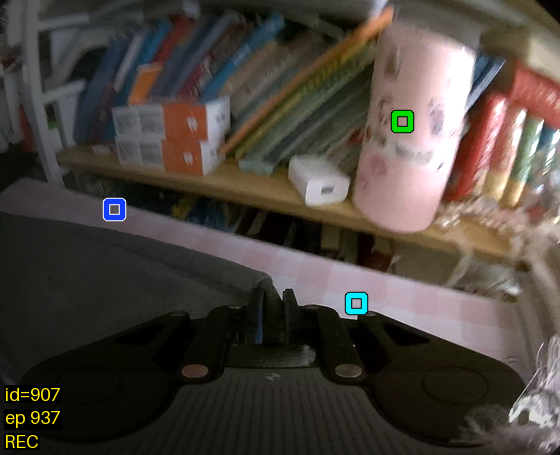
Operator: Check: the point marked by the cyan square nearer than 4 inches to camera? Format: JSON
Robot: {"answer": false}
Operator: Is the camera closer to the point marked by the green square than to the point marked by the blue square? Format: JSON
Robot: {"answer": true}
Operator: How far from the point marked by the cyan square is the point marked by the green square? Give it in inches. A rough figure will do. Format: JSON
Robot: {"answer_in": 6}
